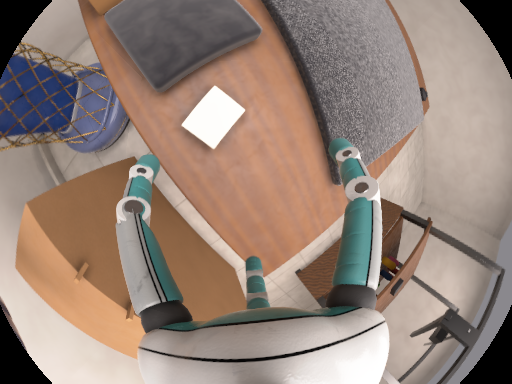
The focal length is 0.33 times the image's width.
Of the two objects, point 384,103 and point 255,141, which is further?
point 384,103

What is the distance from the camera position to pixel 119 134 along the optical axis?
742 millimetres

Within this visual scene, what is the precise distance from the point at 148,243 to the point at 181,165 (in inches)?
11.90

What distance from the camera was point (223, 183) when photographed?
1.202 feet

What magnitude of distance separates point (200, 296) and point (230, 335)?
78.4 cm

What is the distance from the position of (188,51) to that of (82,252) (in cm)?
50.8

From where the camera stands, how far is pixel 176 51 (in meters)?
0.206

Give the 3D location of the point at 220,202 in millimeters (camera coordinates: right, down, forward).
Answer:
(-81, 24, 377)

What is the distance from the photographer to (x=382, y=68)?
0.376 metres

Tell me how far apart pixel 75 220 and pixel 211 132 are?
0.443m

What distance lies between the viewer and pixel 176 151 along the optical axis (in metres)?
0.312

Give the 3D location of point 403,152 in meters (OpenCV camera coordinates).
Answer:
(2.259, -0.605, 1.833)

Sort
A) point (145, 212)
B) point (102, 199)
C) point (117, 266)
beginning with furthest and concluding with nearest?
point (102, 199), point (117, 266), point (145, 212)

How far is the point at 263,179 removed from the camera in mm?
395

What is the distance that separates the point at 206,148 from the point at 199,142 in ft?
0.064

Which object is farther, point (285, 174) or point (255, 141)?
point (285, 174)

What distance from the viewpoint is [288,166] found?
406 millimetres

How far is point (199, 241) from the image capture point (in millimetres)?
1091

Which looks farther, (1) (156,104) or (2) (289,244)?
(2) (289,244)

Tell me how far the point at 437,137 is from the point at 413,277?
256.5 centimetres

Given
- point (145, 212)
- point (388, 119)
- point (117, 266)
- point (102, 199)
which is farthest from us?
point (388, 119)

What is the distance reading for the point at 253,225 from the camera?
1.393 ft

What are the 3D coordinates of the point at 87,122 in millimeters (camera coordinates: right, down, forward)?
(-932, -385, 537)
